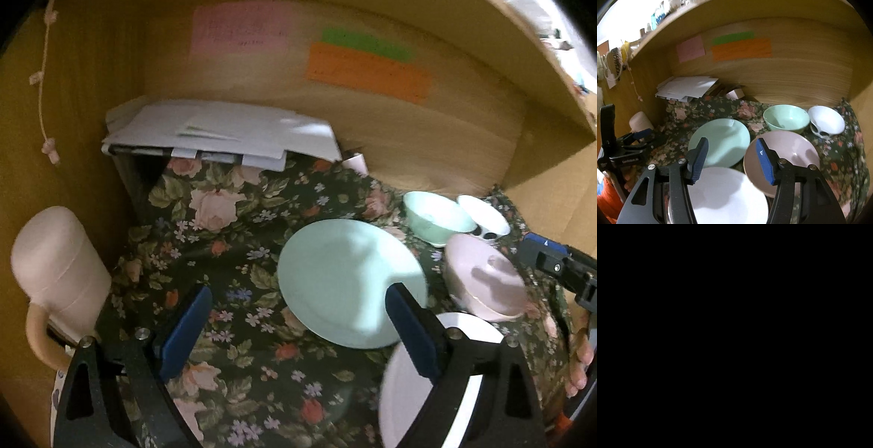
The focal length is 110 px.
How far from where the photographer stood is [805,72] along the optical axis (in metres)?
0.277

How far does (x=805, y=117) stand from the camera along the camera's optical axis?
277 millimetres

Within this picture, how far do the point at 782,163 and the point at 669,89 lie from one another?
41.8 centimetres

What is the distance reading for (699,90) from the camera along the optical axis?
0.993 feet

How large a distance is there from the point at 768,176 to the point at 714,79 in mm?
335

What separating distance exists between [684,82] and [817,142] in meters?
0.496

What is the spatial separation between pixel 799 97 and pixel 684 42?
1.640 feet

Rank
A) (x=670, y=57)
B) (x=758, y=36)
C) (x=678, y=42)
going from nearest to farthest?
(x=758, y=36)
(x=678, y=42)
(x=670, y=57)

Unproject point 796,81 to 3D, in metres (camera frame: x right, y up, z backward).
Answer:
(0.205, 0.103, -0.308)

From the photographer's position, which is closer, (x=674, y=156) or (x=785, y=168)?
(x=785, y=168)

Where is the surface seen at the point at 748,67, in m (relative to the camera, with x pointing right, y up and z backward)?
(0.047, 0.151, -0.341)

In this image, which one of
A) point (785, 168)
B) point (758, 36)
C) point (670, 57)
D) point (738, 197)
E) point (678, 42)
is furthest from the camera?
point (670, 57)

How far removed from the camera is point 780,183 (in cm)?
5.2

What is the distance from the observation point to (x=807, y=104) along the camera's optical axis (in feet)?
1.103

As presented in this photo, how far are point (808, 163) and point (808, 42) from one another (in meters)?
0.327

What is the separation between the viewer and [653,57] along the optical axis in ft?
1.087

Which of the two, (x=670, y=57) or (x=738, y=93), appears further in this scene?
(x=670, y=57)

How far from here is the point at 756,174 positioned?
0.599ft

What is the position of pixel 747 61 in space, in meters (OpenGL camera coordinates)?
(0.044, 0.168, -0.329)

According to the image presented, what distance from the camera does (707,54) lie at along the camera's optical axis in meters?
0.357

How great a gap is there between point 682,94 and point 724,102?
135 mm

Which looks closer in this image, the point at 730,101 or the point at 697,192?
the point at 697,192

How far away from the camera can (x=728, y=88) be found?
361 mm
